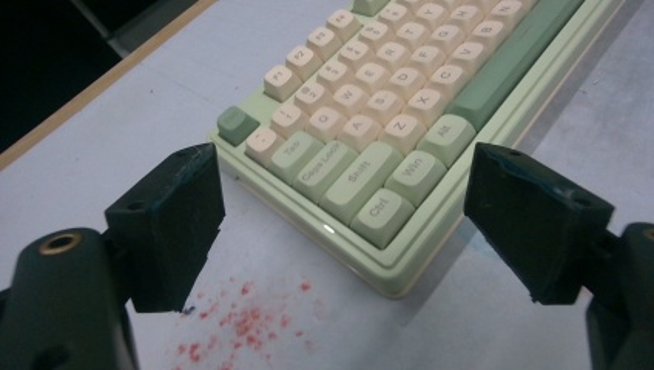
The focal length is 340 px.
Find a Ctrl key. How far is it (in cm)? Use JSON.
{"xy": [387, 211], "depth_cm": 13.4}
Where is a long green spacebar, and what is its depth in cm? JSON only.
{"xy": [475, 104], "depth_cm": 15.1}
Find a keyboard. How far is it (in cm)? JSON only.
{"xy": [421, 77], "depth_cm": 17.2}
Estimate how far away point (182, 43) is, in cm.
35.9
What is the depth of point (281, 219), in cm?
18.6
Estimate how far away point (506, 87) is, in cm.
15.6
